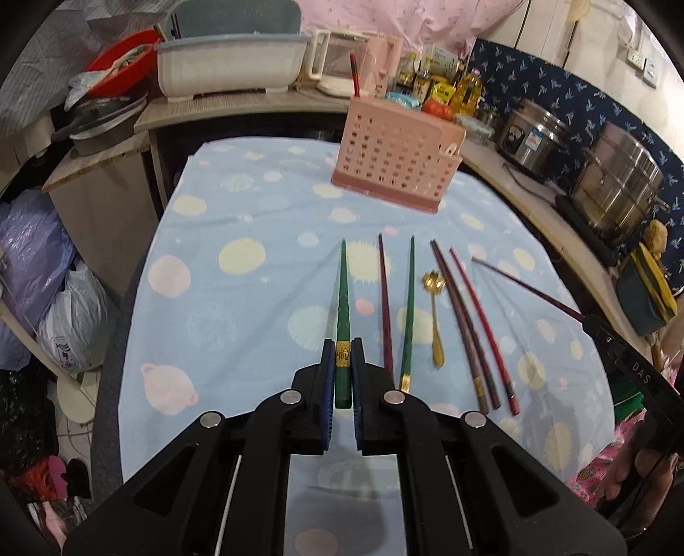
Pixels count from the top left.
Of the spot at pixel (386,131) and the spot at pixel (363,433), the camera is closer to the spot at pixel (363,433).
The additional distance from the camera to the spot at pixel (554,363), beyond the spot at pixel (194,314), is 4.6 centimeters.
Measured from the camera, the spot at pixel (291,411) is 6.6 centimeters away.
In the depth comparison of the spot at pixel (281,368) and the spot at pixel (374,447), the closer one is the spot at pixel (374,447).
